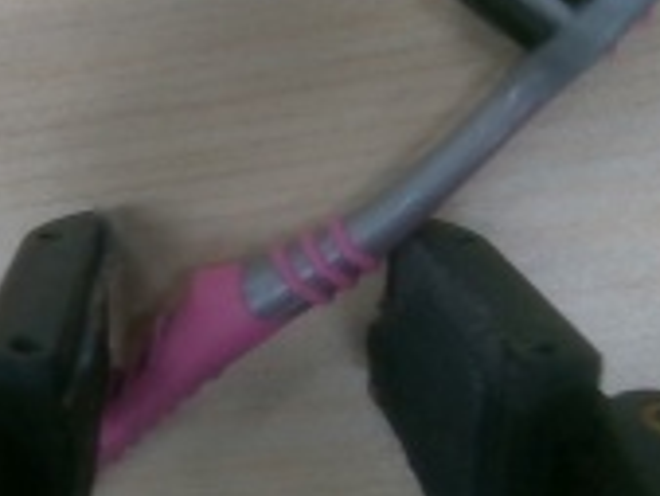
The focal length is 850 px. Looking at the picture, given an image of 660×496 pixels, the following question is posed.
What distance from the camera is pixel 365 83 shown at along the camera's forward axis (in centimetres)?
10.6

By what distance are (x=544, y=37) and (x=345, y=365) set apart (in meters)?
0.051

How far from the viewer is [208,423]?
4.93 inches

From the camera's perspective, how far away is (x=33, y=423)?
6.8 centimetres

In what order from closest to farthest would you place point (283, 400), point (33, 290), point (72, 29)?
1. point (33, 290)
2. point (72, 29)
3. point (283, 400)

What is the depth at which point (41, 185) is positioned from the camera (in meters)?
0.108

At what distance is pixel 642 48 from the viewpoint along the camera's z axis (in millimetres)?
108

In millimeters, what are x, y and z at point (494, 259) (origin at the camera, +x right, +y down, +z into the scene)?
(15, 1, 88)

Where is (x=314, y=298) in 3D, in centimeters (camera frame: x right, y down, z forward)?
(-0.2, 0.6, 9.7)

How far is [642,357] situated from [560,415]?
58mm

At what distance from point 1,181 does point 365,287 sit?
0.162 feet

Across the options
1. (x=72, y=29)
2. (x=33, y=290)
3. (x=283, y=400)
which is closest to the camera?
(x=33, y=290)

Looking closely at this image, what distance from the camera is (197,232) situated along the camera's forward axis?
11.2 centimetres

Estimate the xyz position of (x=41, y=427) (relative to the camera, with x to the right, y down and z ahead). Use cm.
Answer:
(-2.4, 1.5, 6.8)

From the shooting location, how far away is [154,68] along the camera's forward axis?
0.103 meters

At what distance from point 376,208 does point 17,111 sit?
0.154 ft

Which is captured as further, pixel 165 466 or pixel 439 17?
pixel 165 466

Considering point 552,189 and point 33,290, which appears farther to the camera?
point 552,189

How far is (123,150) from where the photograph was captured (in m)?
0.107

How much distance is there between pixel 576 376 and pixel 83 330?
0.042m

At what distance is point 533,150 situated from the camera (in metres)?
0.112

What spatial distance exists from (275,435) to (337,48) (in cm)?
5.7

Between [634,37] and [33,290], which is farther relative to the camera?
[634,37]
